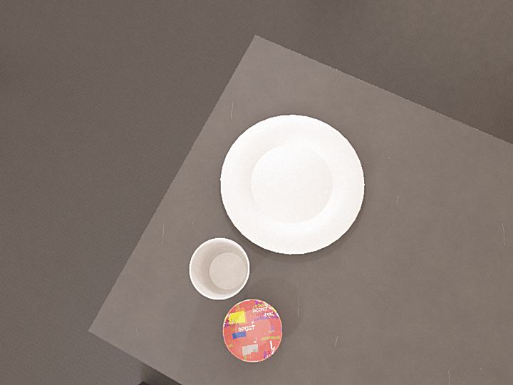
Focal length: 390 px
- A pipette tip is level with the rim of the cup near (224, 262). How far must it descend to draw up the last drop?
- Around 0.120 m
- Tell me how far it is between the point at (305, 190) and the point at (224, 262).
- Around 0.198 m
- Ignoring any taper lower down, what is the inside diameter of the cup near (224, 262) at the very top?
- Around 0.085 m
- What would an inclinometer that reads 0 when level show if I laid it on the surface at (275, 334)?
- Around 47°
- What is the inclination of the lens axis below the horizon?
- Around 77°
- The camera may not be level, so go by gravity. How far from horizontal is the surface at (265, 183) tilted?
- Around 0°
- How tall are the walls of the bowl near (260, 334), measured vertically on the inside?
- Around 0.020 m
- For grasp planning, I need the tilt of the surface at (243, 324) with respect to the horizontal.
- Around 0°
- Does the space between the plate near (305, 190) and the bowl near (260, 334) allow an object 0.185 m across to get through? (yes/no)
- No
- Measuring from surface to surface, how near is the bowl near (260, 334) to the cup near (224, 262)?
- Around 0.021 m
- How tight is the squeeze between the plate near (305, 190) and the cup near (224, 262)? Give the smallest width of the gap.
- Around 0.032 m
